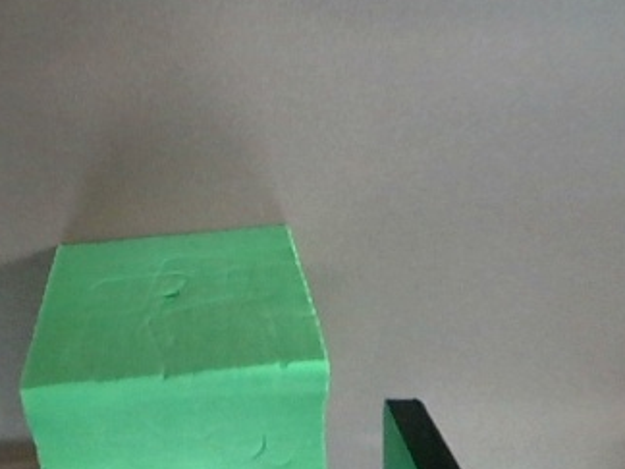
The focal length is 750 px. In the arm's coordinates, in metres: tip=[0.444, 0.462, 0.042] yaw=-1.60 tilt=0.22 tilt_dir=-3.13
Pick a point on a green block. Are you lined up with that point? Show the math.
Green block: pixel (182, 402)
Going straight down, the gripper lands at: (165, 415)
Gap right in the picture ≈ 0.004 m
Gap up in the picture ≈ 0.016 m
Picture right, in the arm's axes = (cos(yaw), sin(yaw)) = (cos(-1.60), sin(-1.60)) = (-0.029, -1.000)
Picture up, in the arm's axes = (-sin(yaw), cos(yaw)) = (1.000, -0.029)
Move = gap right × picture right + gap up × picture up = 0.004 × (-0.029, -1.000) + 0.016 × (1.000, -0.029) = (0.016, -0.004) m
New position = tip + move = (0.444, 0.462) + (0.016, -0.004) = (0.460, 0.458) m
Distance to move = √(0.016² + (-0.004)²) = 0.016 m
Lined up (within 0.02 m)? 0.016 < 0.02, so yes
